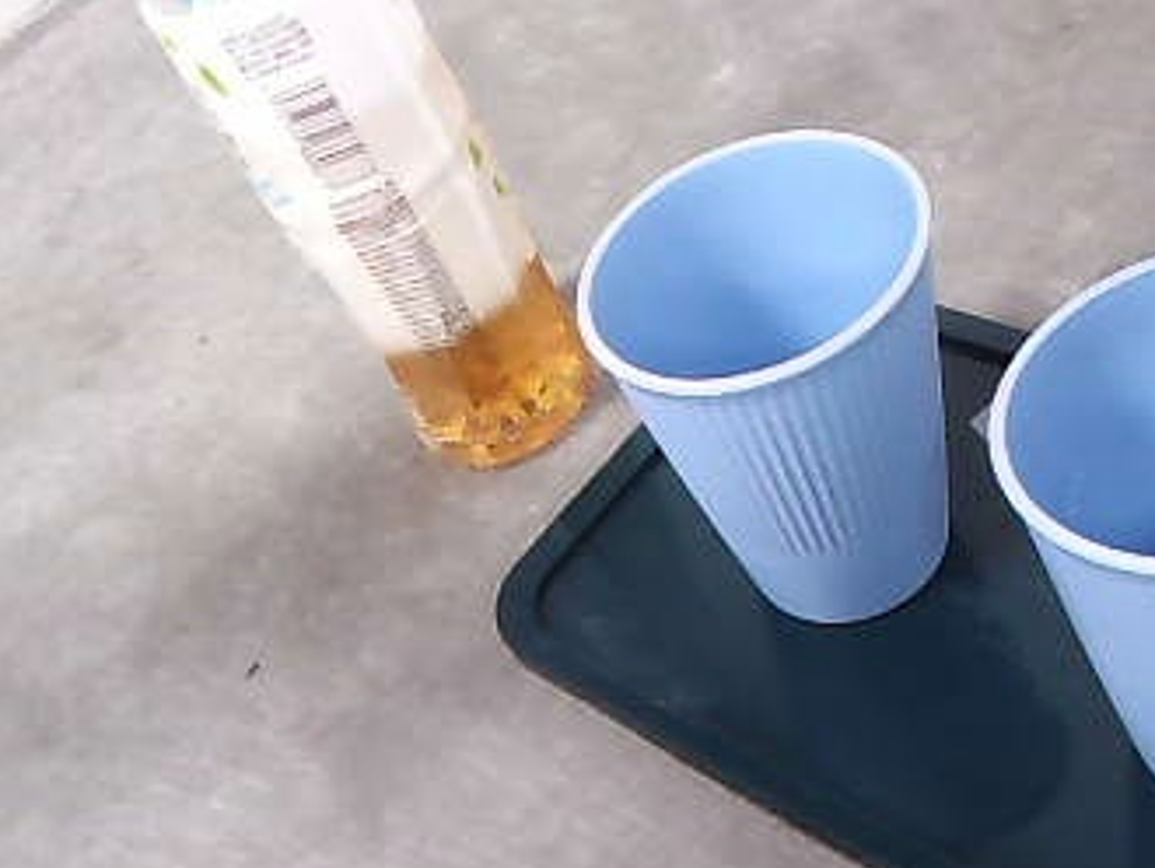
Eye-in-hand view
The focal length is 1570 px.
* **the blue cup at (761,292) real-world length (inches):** 4.7
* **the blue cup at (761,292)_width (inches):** 2.9
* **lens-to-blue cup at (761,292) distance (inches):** 15.9
